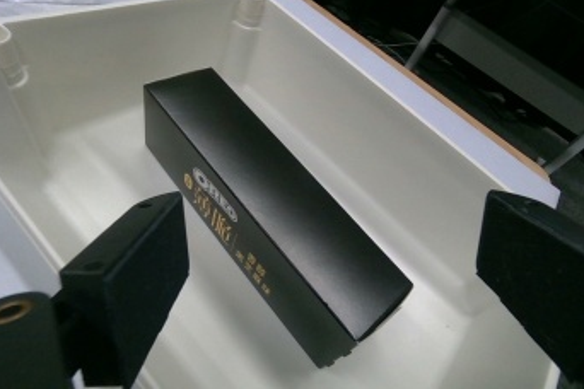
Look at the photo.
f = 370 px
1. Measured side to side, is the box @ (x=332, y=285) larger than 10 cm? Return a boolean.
false
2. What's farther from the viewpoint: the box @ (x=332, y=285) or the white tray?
the white tray
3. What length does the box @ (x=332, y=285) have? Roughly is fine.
18 cm
